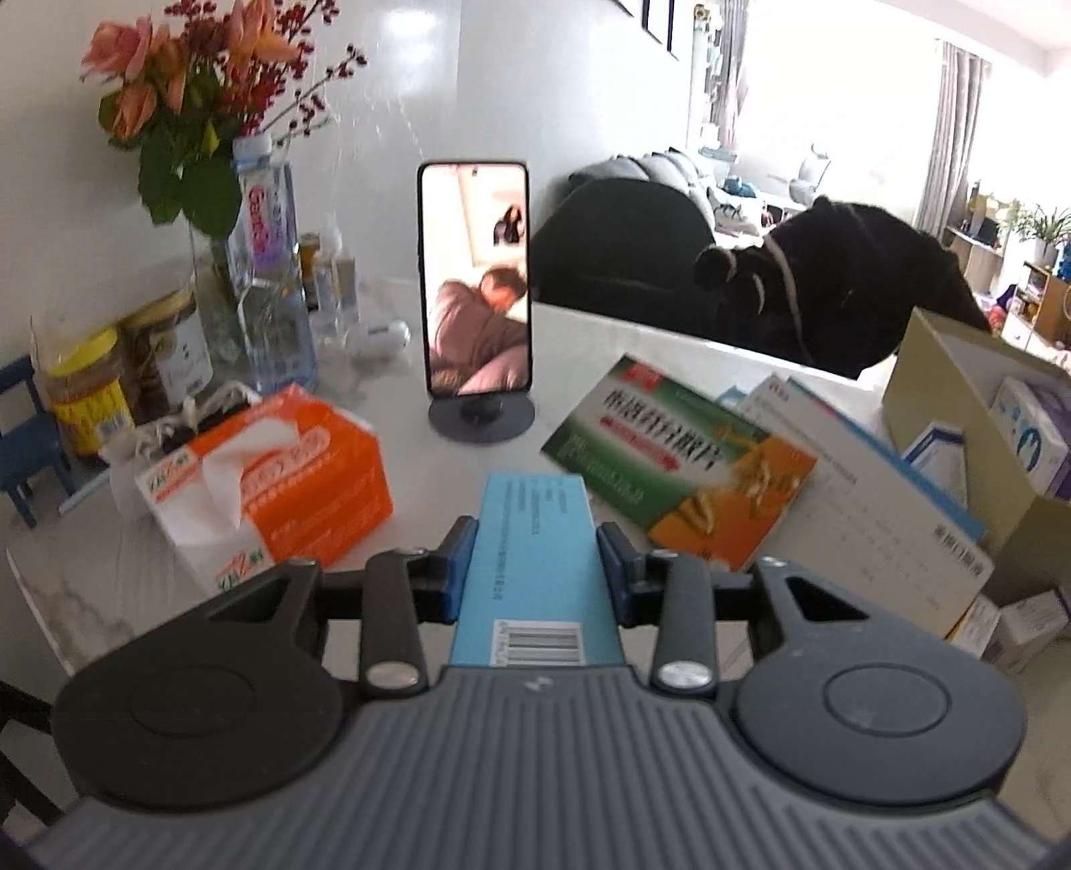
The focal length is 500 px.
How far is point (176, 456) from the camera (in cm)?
22.3
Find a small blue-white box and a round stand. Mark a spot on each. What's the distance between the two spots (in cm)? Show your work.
Small blue-white box: at (537, 599), depth ≈ 10.4 cm
Round stand: at (496, 418), depth ≈ 38.9 cm
Gap across the image ≈ 5.1 cm
Depth gap = 38.9 - 10.4 = 28.5 cm
Total distance = √(gap across the image² + depth gap²) = √(5.1² + 28.5²) = 29.0 cm
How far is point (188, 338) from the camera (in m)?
0.346
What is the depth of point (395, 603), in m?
0.079
